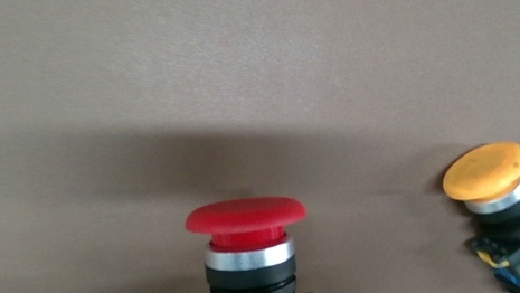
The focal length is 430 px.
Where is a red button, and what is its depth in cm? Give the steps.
Position in the image: (247, 224)
Edge pixels: (189, 230), (302, 218)
Size in pixels = sqrt((302 - 189)^2 + (230 - 218)^2) = 114 px
True size: about 3.8 cm
Depth = focal length * true size / size in pixels = 430 * 3.8 / 114 = 14.3 cm
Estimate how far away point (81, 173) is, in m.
0.193
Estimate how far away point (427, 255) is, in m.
0.219
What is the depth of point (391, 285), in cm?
21.9
